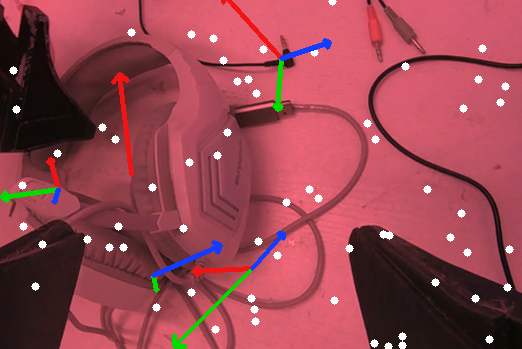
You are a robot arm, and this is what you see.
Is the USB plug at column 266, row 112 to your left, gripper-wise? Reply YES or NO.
NO
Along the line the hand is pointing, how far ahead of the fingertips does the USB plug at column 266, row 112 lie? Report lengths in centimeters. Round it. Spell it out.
nineteen centimetres
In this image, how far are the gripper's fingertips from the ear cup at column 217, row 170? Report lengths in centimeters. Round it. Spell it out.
sixteen centimetres
